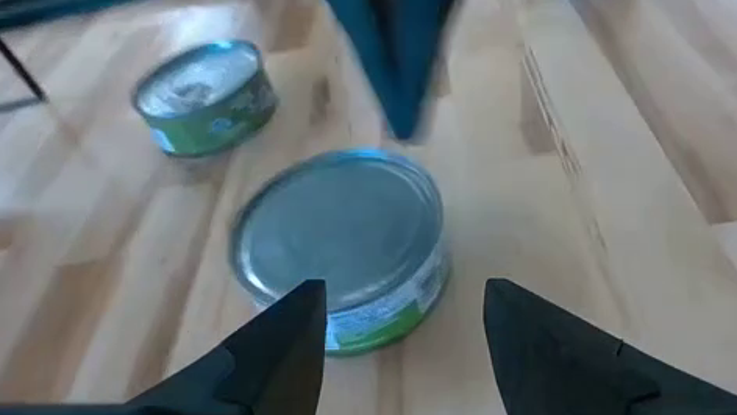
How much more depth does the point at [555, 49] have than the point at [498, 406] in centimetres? 14.1
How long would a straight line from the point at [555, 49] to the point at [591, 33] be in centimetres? 2.6
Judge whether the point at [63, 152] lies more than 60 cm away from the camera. no
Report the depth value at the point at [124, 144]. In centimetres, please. 34.4
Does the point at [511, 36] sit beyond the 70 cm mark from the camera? no
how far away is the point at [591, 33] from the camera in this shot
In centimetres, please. 31.0
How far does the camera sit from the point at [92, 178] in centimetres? 32.2
